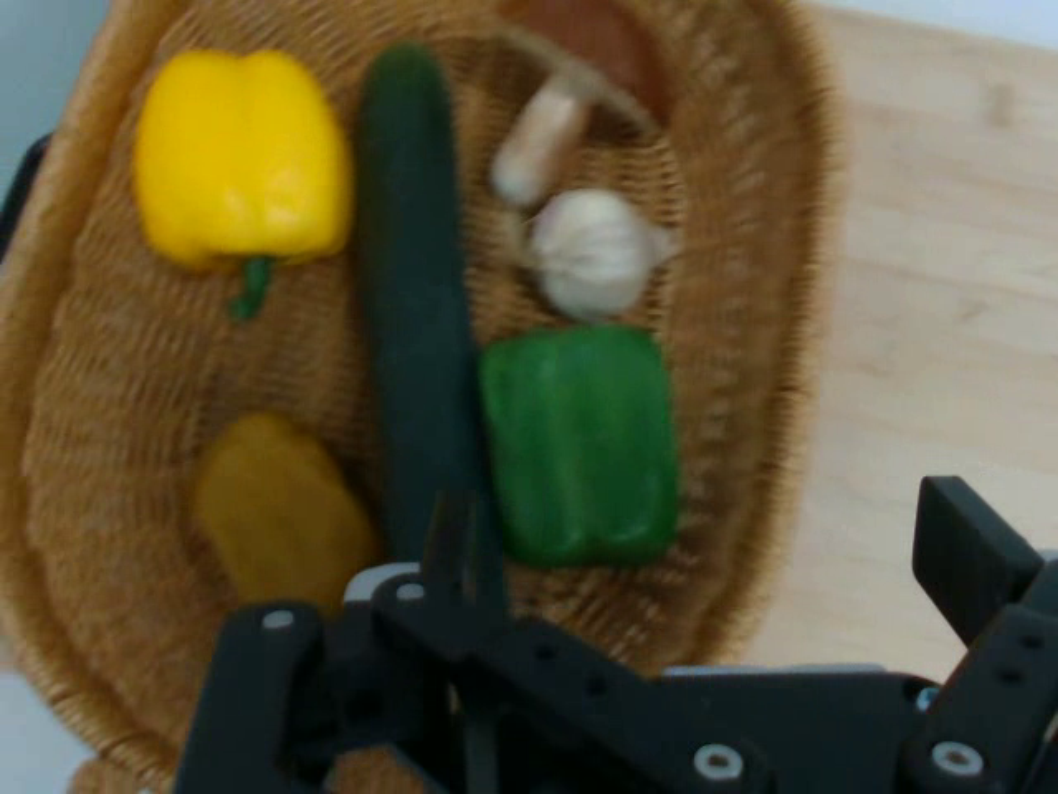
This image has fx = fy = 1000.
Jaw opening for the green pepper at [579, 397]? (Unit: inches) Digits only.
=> 2.3
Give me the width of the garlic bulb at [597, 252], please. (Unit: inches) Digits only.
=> 1.9
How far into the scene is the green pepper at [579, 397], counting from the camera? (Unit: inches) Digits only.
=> 12.7
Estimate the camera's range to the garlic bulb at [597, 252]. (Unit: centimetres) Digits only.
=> 35.9
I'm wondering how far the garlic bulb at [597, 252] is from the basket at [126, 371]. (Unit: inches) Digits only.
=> 7.0
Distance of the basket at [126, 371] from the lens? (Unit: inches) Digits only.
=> 14.5
